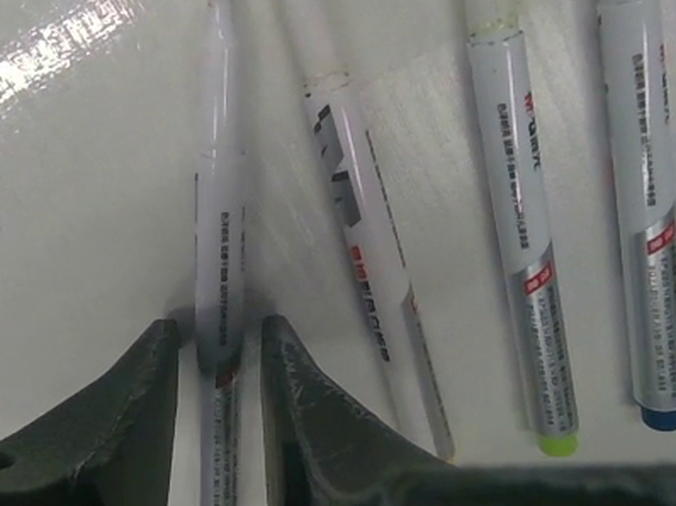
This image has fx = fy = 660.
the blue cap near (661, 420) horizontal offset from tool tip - Right by 10 centimetres.
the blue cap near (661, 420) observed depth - 15 centimetres.
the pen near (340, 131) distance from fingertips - 5 centimetres.
